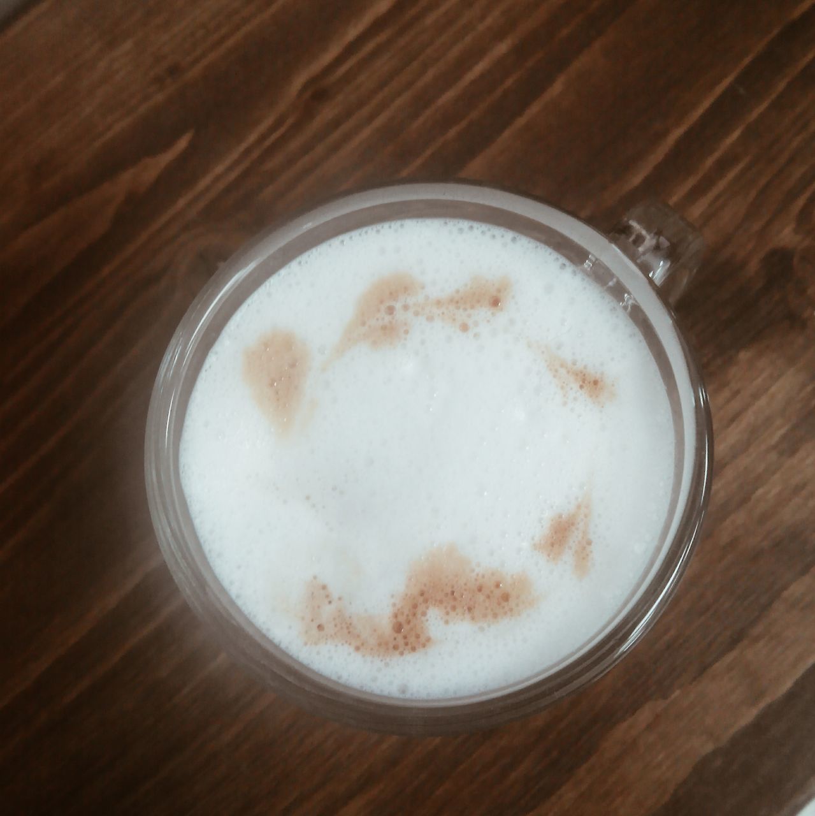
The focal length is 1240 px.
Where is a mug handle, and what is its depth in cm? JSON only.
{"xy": [660, 245], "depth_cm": 19.8}
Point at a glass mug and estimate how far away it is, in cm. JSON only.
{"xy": [610, 264], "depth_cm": 19.7}
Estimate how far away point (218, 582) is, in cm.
20.1
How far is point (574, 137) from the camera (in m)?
0.212
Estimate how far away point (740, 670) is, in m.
0.213
